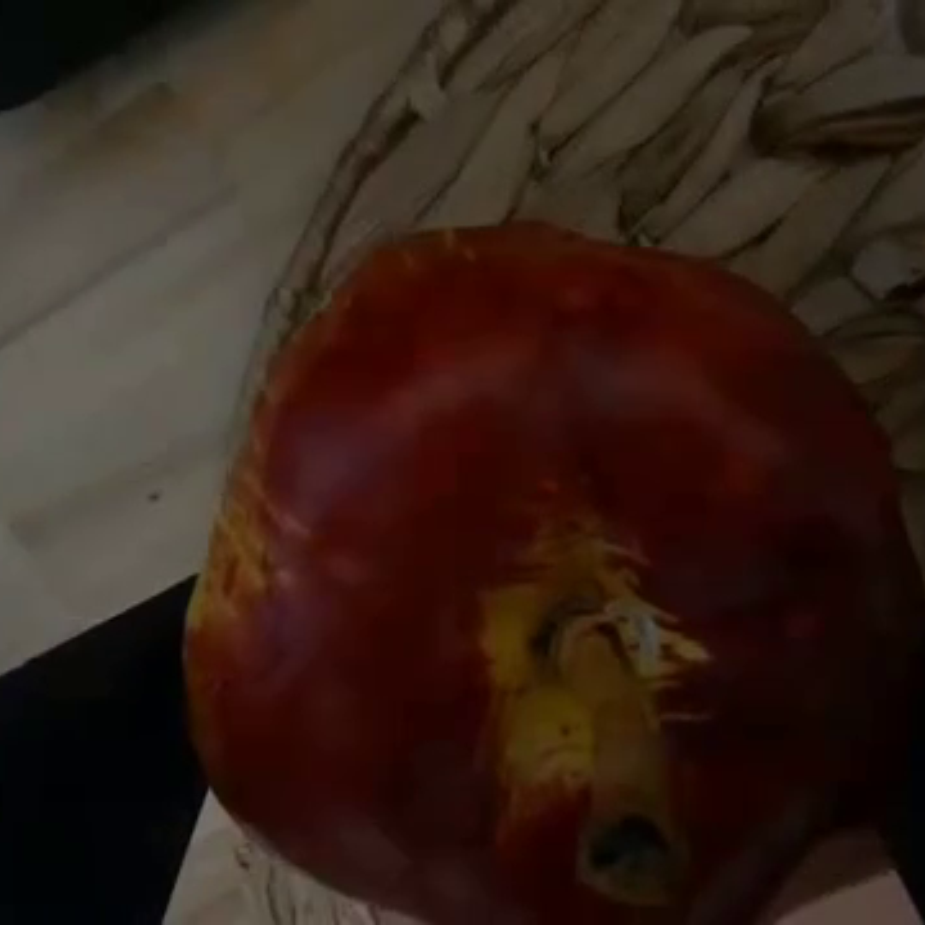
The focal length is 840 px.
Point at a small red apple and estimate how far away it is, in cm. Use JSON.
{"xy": [556, 579], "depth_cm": 6.8}
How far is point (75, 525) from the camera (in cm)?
17.2
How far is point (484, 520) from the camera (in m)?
0.067
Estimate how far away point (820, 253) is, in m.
0.147
